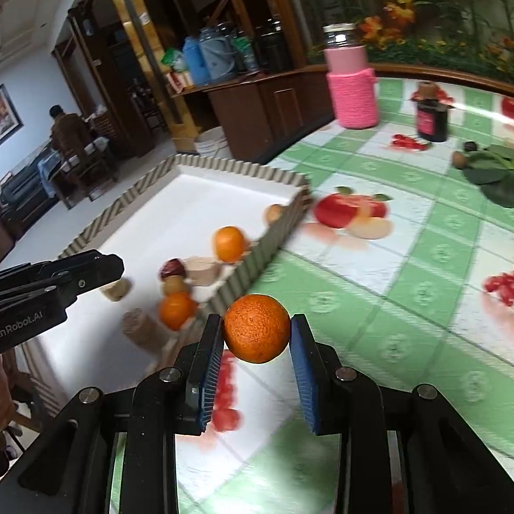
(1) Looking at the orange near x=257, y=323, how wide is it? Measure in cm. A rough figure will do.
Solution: Approx. 3 centimeters
